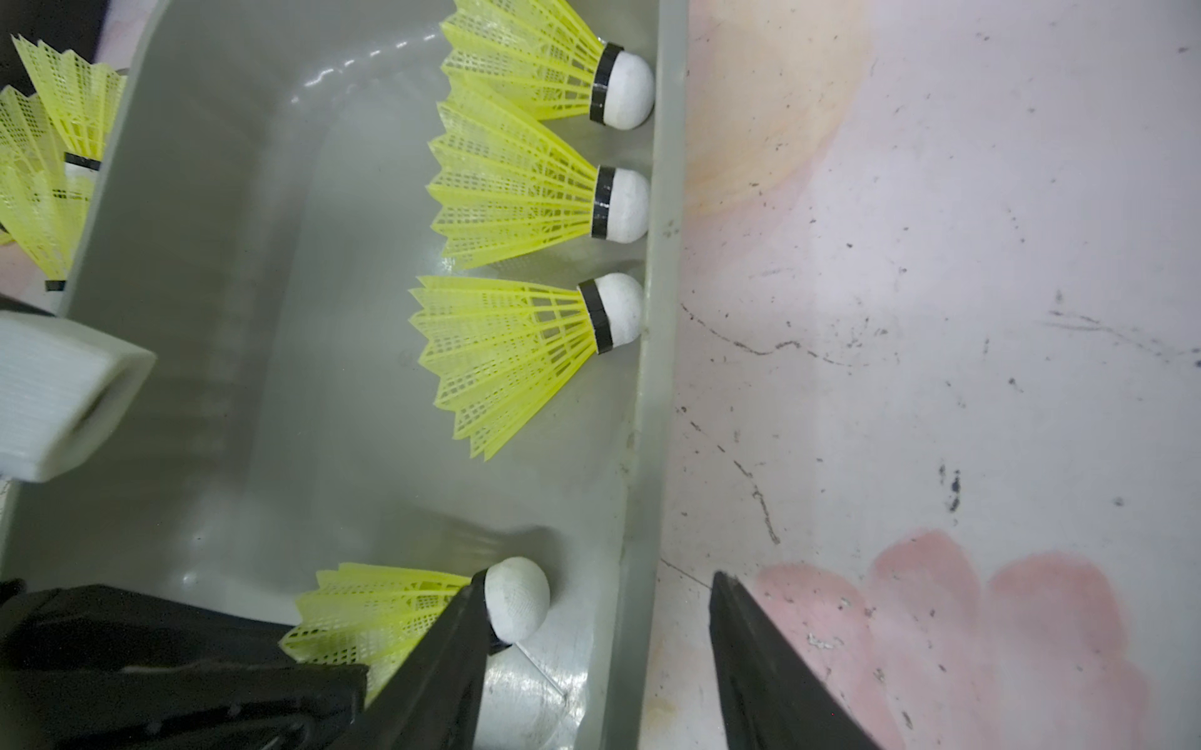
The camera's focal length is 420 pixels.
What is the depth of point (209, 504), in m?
0.214
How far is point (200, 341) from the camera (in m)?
0.217
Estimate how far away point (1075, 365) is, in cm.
13.3
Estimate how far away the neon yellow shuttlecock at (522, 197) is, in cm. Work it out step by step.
Physical size ≈ 5.4 cm
Edges: (485, 264), (557, 137)
Size in pixels = √((557 - 485)² + (264 - 137)²) = 146 px
Distance from the camera = focal length · physical size / size in pixels = 420 · 5.4 / 146 = 15.5 cm
